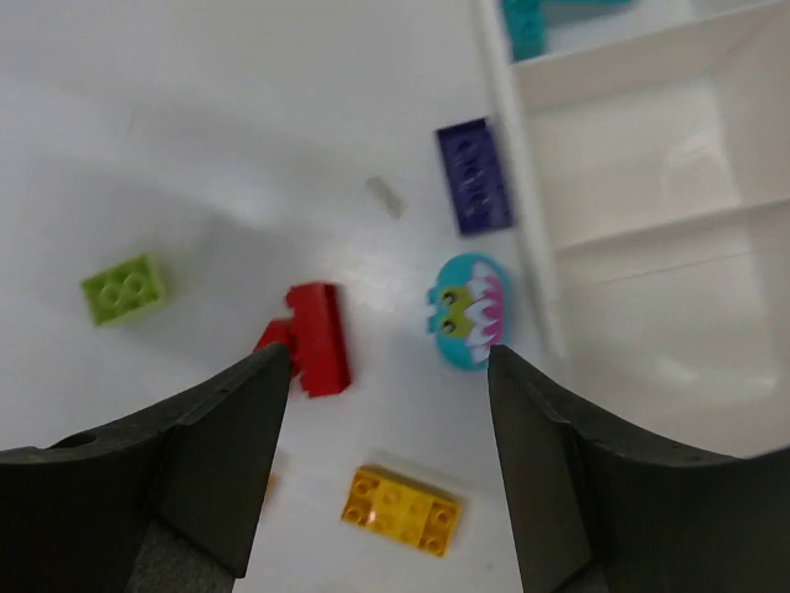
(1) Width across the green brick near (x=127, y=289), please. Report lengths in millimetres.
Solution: 33
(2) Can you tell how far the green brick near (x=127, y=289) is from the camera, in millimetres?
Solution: 289
